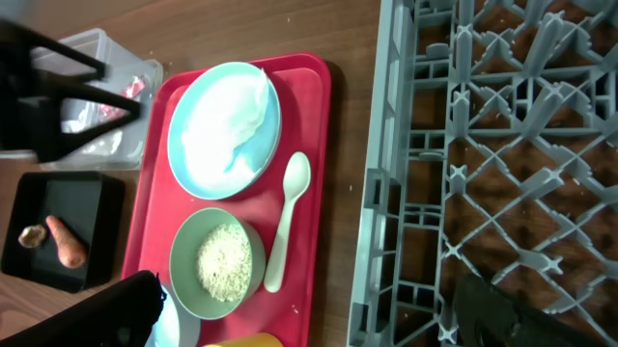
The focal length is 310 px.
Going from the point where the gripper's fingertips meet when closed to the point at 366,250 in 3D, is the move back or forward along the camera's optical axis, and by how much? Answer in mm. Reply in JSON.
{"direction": "forward", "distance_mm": 125}

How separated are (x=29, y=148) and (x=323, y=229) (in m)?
0.263

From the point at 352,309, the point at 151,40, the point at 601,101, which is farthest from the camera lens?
the point at 151,40

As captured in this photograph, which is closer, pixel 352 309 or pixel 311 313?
pixel 352 309

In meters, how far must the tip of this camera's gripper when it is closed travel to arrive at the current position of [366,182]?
0.146

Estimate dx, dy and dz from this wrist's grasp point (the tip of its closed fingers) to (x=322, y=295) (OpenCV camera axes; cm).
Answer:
(1.7, 9.6, 23.7)

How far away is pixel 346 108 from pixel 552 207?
215mm

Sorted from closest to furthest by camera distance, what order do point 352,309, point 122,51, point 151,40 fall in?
1. point 352,309
2. point 122,51
3. point 151,40

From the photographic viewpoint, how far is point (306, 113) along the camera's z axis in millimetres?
379

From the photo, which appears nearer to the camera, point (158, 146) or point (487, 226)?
point (487, 226)

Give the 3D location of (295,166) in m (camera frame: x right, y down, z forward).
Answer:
(-0.011, -0.007, 0.360)

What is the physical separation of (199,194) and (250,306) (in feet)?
0.509

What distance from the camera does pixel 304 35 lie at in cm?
40.6

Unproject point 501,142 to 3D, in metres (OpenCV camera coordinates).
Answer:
(0.177, -0.028, 0.282)

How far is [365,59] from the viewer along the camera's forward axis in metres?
0.360

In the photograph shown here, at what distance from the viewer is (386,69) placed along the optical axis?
0.789 feet

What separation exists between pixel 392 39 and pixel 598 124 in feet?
0.565

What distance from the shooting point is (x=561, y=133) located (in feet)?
0.831

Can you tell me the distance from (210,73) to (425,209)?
1.098 feet

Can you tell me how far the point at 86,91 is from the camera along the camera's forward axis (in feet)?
0.752

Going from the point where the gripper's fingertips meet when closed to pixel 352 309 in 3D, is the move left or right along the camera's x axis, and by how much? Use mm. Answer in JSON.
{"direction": "right", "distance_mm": 33}

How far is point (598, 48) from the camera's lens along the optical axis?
0.265 metres

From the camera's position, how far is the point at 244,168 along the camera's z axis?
0.400 meters

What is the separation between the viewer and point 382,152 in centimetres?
24.4

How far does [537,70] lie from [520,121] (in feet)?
0.140

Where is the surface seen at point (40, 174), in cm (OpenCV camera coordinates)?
(-50.5, 0.4, 58.9)

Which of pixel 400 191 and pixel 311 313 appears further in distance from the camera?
pixel 311 313
